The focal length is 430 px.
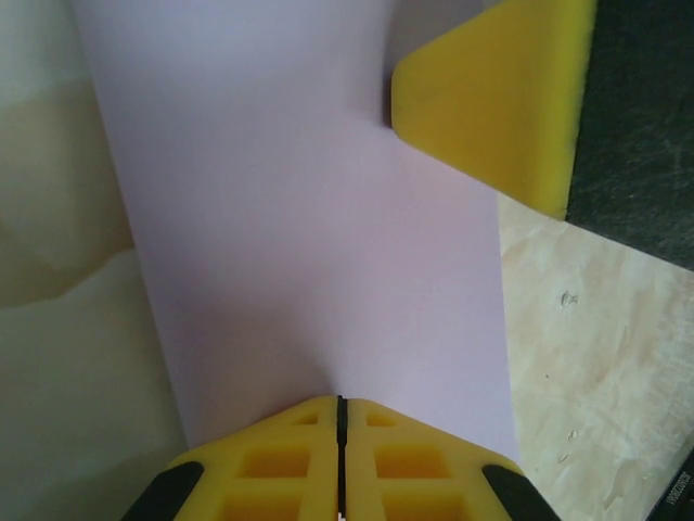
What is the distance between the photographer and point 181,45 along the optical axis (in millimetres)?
63

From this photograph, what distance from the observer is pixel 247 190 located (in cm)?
7.4

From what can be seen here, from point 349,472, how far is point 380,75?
74 millimetres

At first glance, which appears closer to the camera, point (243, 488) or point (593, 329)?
point (243, 488)

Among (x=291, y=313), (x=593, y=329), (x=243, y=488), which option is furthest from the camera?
(x=593, y=329)

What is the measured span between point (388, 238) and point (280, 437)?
48mm

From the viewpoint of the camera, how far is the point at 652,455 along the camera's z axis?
0.284 meters

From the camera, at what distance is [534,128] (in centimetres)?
6.1

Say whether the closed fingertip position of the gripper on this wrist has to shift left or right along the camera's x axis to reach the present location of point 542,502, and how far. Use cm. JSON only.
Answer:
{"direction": "right", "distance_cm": 2.6}

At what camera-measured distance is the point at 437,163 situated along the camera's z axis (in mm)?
103

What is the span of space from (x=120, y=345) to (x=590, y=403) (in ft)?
0.671

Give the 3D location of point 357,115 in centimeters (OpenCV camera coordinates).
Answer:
(0.4, -3.0, 8.6)

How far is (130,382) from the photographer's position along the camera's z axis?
6.7 cm

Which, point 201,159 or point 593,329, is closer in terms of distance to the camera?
point 201,159

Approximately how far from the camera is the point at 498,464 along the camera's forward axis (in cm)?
6.4

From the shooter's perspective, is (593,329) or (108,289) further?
(593,329)

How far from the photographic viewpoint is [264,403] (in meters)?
0.084

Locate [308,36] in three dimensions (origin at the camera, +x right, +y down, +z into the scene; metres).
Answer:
(-0.006, -0.041, 0.076)

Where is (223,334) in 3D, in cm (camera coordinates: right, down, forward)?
(-2.1, 1.3, 7.6)

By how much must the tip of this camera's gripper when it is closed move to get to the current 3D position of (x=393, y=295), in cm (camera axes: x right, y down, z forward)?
(1.2, -2.7, 0.7)

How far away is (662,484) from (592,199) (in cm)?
37.2

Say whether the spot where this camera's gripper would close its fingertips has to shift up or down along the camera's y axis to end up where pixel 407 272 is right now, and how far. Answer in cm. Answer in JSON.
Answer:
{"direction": "up", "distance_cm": 3.2}

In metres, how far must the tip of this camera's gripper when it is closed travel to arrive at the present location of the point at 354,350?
0.015

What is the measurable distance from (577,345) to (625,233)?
5.12 inches

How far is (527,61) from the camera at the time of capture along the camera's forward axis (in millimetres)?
59

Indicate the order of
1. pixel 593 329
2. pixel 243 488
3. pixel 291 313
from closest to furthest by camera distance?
pixel 243 488
pixel 291 313
pixel 593 329
